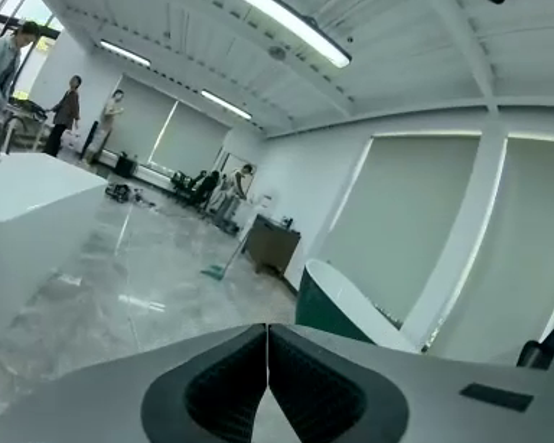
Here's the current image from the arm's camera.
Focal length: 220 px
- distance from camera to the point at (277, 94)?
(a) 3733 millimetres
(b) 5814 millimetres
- a
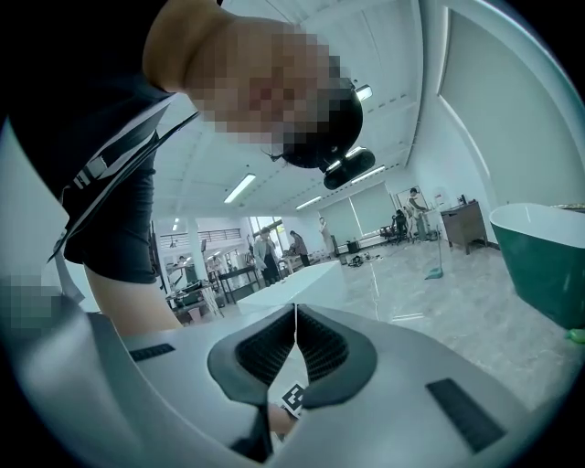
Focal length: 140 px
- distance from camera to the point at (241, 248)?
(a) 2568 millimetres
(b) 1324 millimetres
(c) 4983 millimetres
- c
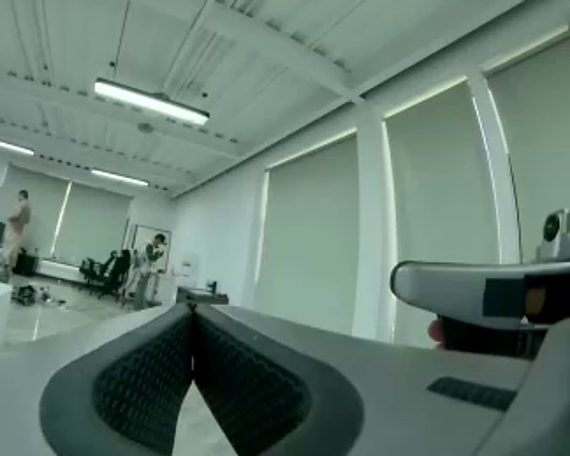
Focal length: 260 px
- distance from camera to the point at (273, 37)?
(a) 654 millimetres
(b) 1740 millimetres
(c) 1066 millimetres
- b
